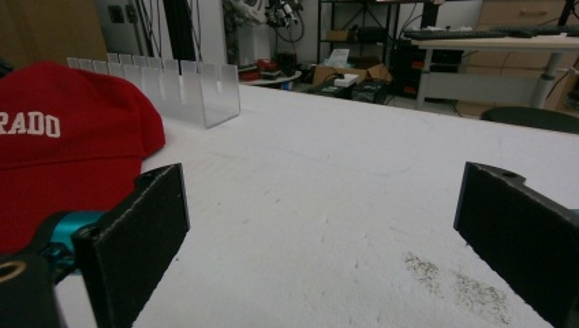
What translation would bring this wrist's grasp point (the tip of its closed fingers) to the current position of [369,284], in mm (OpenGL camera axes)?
(34, -58, -44)

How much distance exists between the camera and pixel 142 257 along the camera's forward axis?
0.07 meters

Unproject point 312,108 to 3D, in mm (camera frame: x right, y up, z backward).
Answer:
(33, 79, -430)

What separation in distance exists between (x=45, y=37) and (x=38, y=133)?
1.93 metres

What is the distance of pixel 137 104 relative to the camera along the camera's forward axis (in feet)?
1.00

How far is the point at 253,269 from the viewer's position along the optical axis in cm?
16.7

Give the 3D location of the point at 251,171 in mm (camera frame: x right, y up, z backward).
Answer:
(-34, -7, -269)

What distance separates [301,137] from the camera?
13.30 inches

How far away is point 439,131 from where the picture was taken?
34.3cm

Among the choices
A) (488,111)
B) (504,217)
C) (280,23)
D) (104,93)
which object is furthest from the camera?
(280,23)

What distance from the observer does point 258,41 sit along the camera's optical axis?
10.360ft

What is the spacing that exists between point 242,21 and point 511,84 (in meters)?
2.38

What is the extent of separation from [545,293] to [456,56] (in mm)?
2863

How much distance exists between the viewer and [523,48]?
1174 mm

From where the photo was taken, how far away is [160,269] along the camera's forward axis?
7.5 centimetres

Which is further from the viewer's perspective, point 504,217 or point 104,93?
point 104,93

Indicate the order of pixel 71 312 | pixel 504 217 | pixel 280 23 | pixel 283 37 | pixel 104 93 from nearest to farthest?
pixel 504 217 < pixel 71 312 < pixel 104 93 < pixel 280 23 < pixel 283 37

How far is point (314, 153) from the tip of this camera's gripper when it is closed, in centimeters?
18.8

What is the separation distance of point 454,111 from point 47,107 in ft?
8.45

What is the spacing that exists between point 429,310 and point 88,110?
0.33 m

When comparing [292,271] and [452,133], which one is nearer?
[292,271]

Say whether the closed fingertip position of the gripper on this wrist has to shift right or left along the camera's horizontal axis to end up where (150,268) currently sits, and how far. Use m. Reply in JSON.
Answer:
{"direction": "left", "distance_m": 0.042}

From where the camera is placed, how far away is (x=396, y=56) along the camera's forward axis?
8.994 ft

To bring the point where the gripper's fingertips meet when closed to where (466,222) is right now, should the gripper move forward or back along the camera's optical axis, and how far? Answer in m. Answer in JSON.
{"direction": "back", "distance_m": 0.019}

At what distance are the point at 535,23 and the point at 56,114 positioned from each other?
2604 millimetres

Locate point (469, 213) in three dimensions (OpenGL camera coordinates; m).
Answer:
(0.056, -0.016, -0.091)
